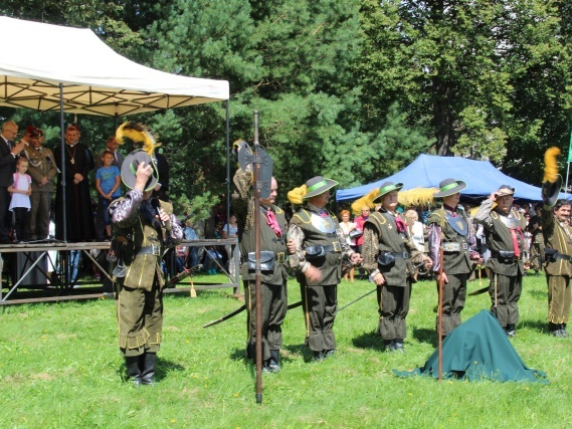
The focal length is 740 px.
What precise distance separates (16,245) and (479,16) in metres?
21.6

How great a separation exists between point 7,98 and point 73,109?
1407 millimetres

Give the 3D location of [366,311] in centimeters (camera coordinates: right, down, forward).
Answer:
(124, 151, 1151)

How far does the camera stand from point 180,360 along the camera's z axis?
7.80m

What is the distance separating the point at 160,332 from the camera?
6.60 meters

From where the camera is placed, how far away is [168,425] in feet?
18.5

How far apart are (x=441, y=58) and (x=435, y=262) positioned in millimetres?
20244

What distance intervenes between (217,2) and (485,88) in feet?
44.0

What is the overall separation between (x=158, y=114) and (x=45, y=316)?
8.02 metres

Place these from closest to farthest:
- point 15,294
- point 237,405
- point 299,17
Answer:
point 237,405 < point 15,294 < point 299,17

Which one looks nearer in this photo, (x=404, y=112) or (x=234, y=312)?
(x=234, y=312)

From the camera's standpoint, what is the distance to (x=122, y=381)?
267 inches

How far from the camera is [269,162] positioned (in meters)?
6.44

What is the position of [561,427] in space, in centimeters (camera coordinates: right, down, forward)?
(216, 167, 587)

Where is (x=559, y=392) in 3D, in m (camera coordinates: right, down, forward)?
(2.50, 1.63, 6.82)

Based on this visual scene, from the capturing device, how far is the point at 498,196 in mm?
9504

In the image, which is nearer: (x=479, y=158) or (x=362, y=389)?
(x=362, y=389)

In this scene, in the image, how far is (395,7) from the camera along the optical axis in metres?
27.9

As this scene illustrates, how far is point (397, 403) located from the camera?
6261 mm

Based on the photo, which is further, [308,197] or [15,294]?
[15,294]

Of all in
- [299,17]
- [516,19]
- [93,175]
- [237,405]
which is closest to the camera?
[237,405]

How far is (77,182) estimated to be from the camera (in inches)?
510

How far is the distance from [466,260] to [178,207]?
10974mm
